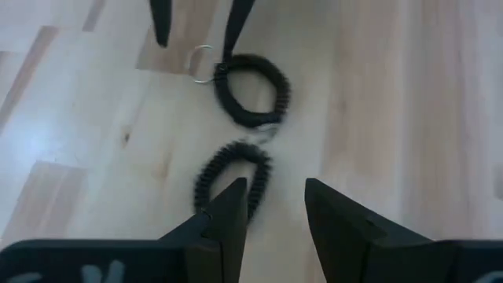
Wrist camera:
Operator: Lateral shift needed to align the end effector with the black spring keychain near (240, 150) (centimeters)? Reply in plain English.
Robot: It's 2 cm to the left.
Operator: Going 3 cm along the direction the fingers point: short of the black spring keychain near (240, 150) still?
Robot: yes
